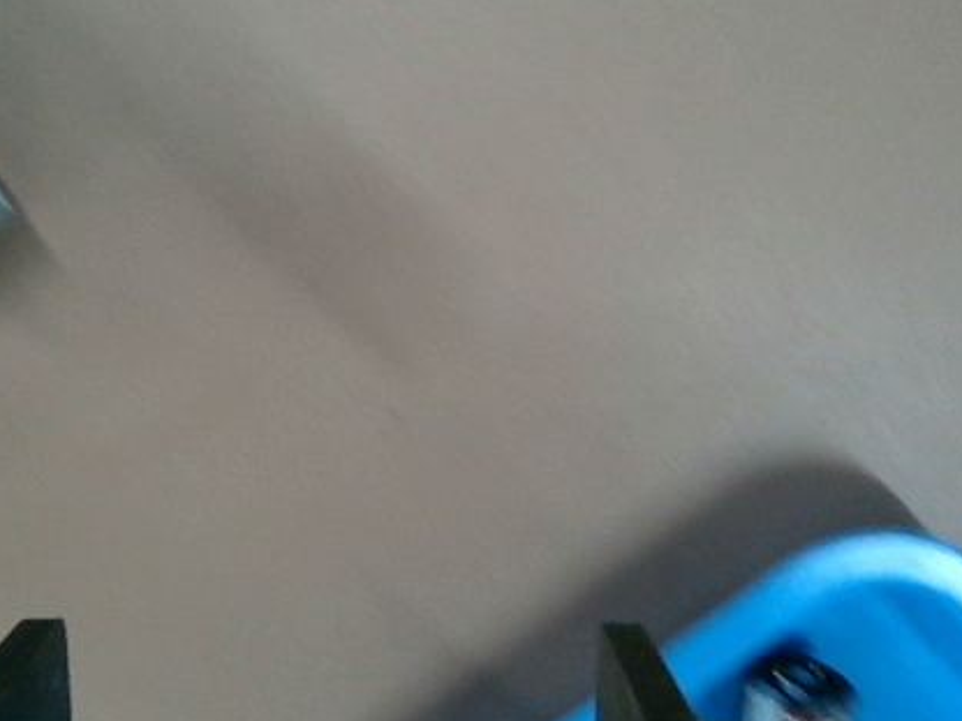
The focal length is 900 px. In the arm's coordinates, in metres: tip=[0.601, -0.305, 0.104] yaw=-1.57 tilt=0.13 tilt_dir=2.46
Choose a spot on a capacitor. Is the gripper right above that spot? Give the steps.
Capacitor: pixel (796, 705)
Spot straight below the gripper: (386, 469)
Offset right in the image: about 0.114 m
Offset up in the image: about -0.056 m
Image right, in the arm's axes = (cos(yaw), sin(yaw)) = (cos(-1.57), sin(-1.57)) = (0.001, -1.000)
Image up, in the arm's axes = (-sin(yaw), cos(yaw)) = (1.000, 0.001)
Move = offset right * image right + offset up * image up = 0.114 * (0.001, -1.000) + (-0.056) * (1.000, 0.001) = (-0.056, -0.114) m
Goal = tip + move = (0.601, -0.305) + (-0.056, -0.114) = (0.545, -0.419) m
Distance to move = sqrt((-0.056)^2 + (-0.114)^2) = 0.127 m
Lined up (within 0.02 m)? 0.127 >= 0.02, so no
